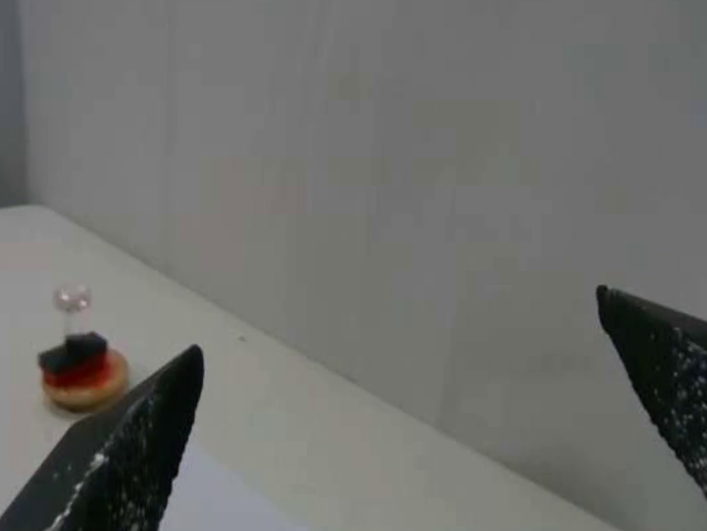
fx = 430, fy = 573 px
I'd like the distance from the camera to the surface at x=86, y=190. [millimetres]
approx. 684 mm

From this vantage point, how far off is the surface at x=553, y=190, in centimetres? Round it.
approx. 36 cm

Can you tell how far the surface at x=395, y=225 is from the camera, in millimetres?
approx. 440 mm

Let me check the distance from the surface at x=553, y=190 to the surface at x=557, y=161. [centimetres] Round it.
approx. 2 cm

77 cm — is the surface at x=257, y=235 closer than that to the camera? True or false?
true

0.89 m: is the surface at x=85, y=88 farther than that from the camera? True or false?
false

